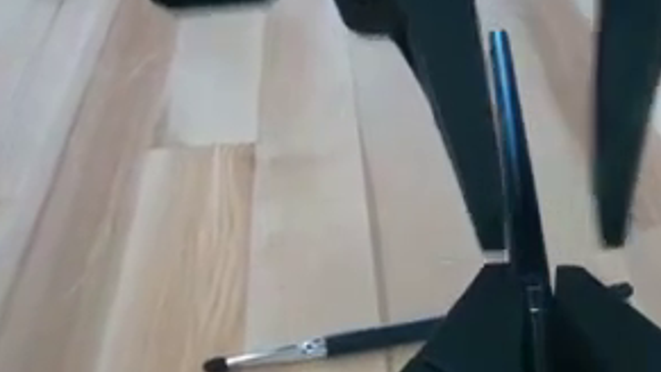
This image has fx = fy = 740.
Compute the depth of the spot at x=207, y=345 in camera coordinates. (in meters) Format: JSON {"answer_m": 0.248}
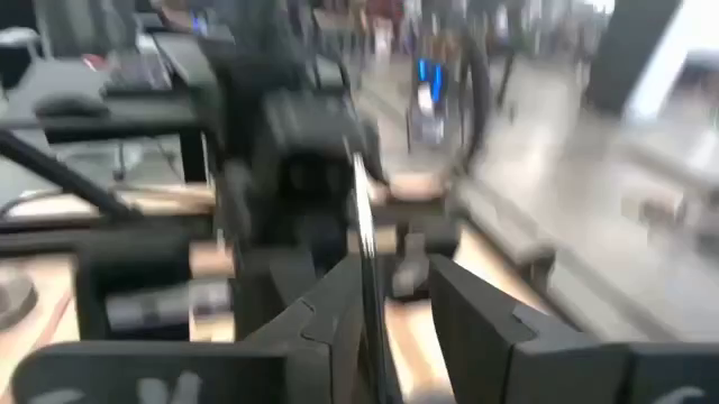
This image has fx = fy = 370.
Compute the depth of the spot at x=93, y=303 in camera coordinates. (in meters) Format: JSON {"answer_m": 0.138}
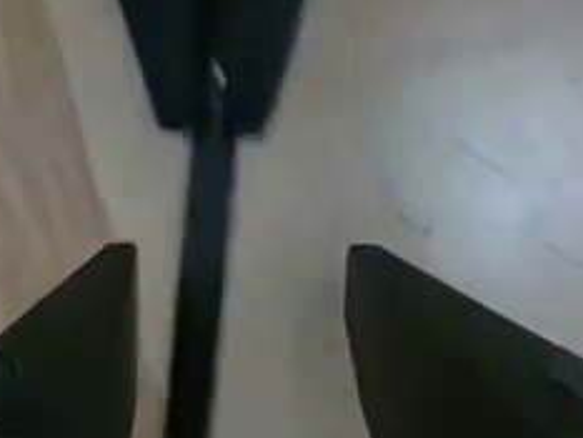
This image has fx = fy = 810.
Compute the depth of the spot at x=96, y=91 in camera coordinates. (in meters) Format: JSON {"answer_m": 0.129}
